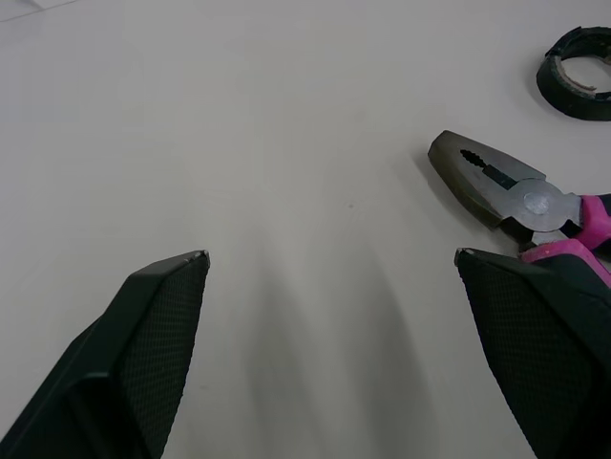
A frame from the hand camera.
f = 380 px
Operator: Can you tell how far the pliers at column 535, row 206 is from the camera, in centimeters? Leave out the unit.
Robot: 13.5
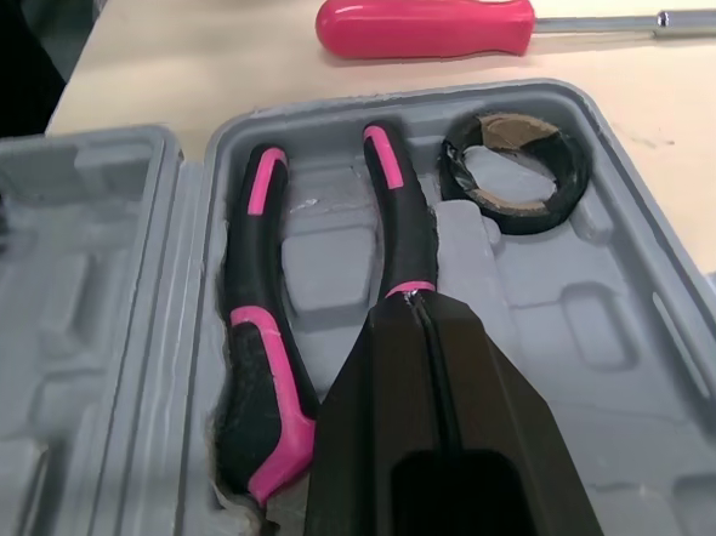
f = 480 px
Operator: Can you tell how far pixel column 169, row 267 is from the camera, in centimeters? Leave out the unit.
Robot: 12.8
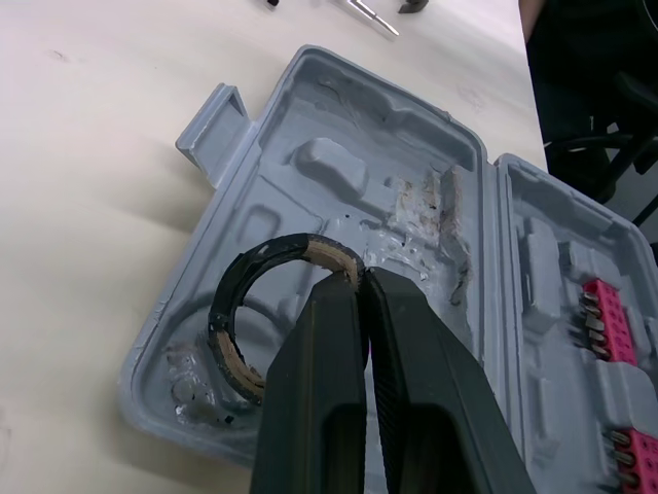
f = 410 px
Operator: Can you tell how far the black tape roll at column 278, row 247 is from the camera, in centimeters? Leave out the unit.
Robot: 10.4
